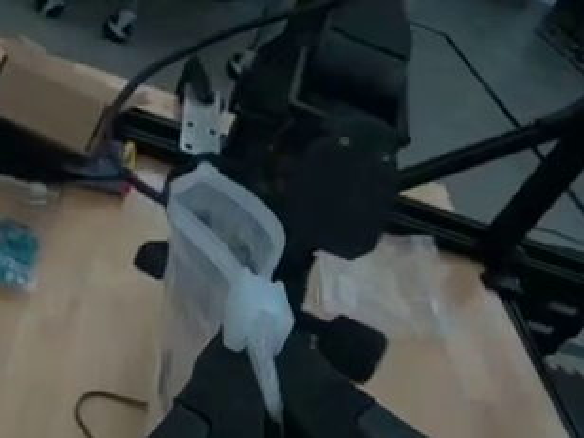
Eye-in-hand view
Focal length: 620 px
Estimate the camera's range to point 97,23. 2.688m.
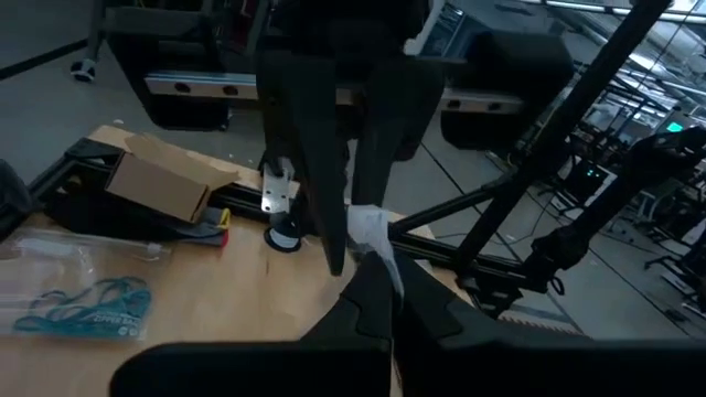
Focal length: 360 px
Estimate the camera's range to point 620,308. 3.074m.
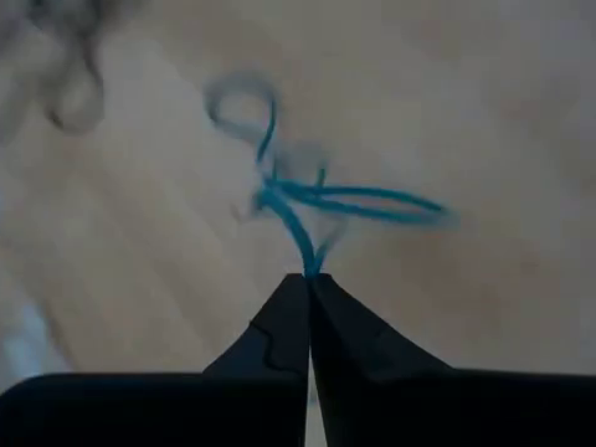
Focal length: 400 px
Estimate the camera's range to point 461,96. 0.183m.
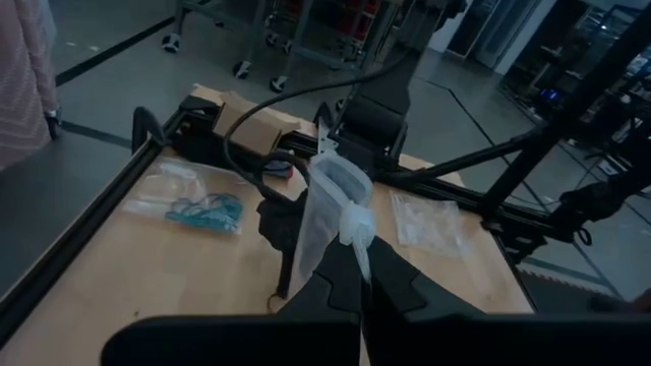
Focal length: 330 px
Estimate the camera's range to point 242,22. 2.788m.
